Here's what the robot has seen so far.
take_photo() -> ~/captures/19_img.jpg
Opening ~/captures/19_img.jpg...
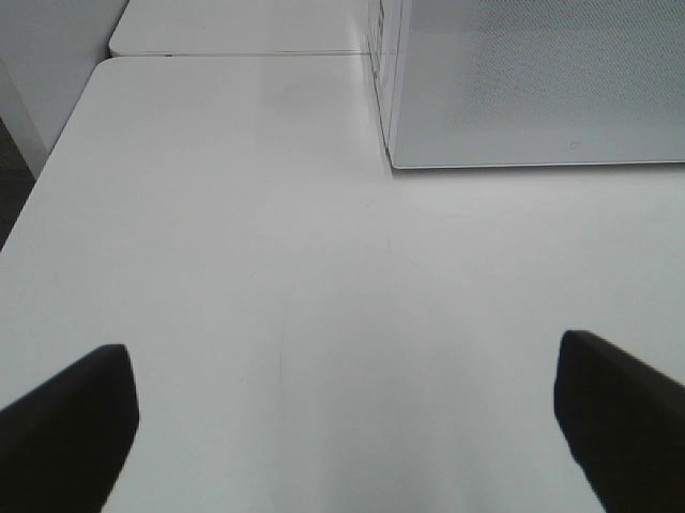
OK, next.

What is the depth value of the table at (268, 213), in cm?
approx. 50cm
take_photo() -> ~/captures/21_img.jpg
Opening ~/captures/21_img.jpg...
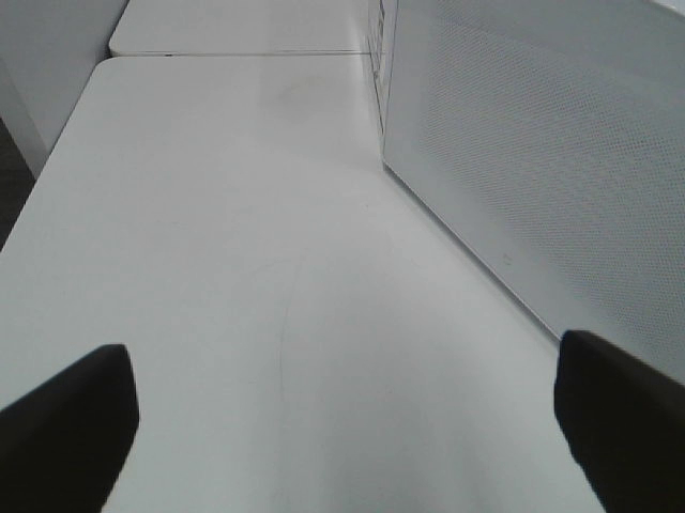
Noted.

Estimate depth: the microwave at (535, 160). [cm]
approx. 36cm
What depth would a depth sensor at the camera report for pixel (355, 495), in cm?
approx. 33cm
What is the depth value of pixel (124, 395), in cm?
approx. 11cm
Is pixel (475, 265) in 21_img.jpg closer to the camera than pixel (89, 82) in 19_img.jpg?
yes
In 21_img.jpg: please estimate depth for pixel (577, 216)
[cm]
approx. 35cm
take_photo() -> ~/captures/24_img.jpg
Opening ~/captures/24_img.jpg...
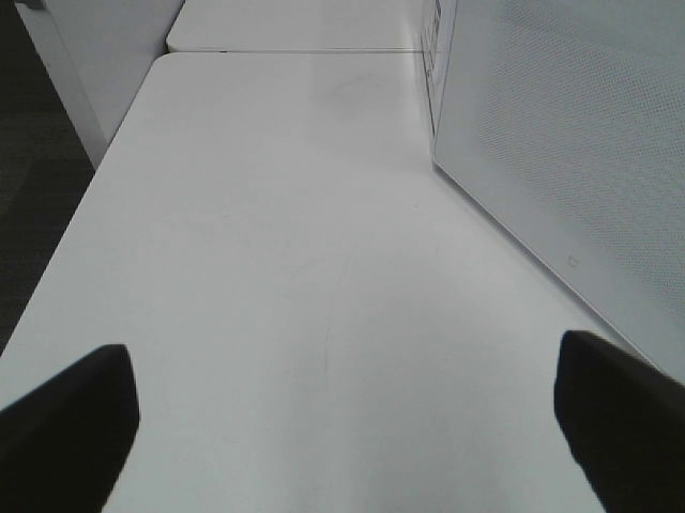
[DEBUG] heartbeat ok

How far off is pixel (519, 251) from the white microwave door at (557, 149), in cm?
approx. 12cm
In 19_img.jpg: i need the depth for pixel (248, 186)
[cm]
approx. 53cm
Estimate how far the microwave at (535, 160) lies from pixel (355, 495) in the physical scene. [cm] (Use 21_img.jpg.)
approx. 25cm
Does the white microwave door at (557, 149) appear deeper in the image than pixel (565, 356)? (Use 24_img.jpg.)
yes
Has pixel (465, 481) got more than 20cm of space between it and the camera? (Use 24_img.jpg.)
yes
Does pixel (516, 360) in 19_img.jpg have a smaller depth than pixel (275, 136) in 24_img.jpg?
yes
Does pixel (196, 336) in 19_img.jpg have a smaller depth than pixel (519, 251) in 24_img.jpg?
yes
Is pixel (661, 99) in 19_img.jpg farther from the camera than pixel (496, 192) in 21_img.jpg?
yes
